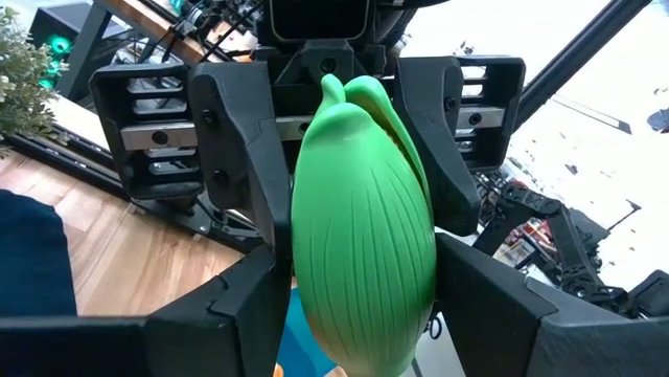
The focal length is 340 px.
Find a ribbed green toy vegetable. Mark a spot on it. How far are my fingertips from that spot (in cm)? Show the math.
Where the fingertips would meet: pixel (368, 250), depth ~ 11.0 cm
Ribbed green toy vegetable: pixel (363, 228), depth ~ 8.2 cm
Ahead = object depth - fingertip depth = 8.2 - 11.0 = -2.8 cm
Right of the fingertips ~ -0.4 cm
Down from the fingertips ~ -1.0 cm
Straight-line distance = sqrt(ahead**2 + right**2 + down**2) = sqrt((-2.8)**2 + (-0.4)**2 + (-1.0)**2) = 3.0 cm
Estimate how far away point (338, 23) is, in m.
0.168
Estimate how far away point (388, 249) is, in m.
0.083
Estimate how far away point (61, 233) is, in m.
0.409
